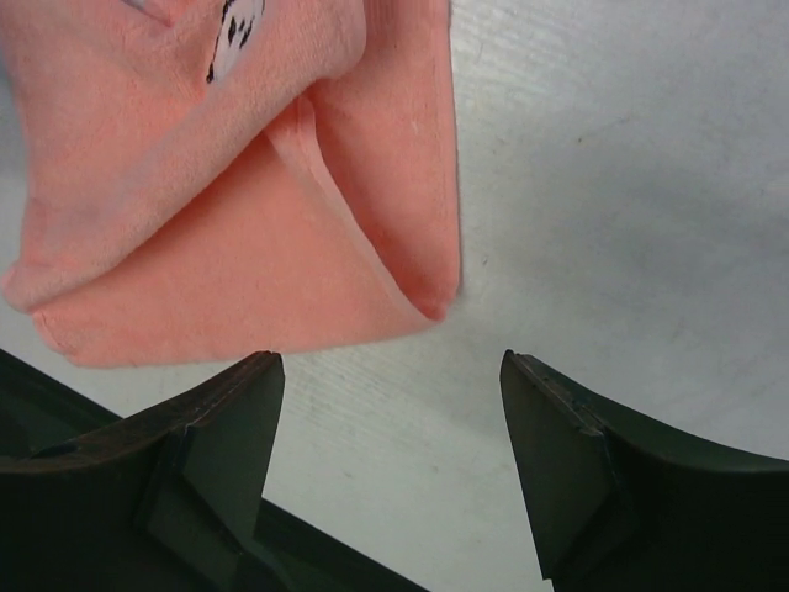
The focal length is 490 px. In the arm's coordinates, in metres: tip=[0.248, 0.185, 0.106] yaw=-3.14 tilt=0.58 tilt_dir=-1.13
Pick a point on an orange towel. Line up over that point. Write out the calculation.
Orange towel: at (242, 185)
Going straight down, the gripper lands at: (440, 265)
Offset right in the image: about -0.107 m
Offset up in the image: about 0.034 m
Image right, in the arm's axes = (cos(yaw), sin(yaw)) = (cos(-3.14), sin(-3.14)) = (-1.000, -0.002)
Image up, in the arm's axes = (-sin(yaw), cos(yaw)) = (0.002, -1.000)
Move = offset right * image right + offset up * image up = -0.107 * (-1.000, -0.002) + 0.034 * (0.002, -1.000) = (0.107, -0.034) m
Goal = tip + move = (0.248, 0.185) + (0.107, -0.034) = (0.355, 0.151) m
Length of the move = sqrt(0.107^2 + (-0.034)^2) = 0.112 m
Lined up to begin with (within 0.02 m)? 0.112 >= 0.02, so no
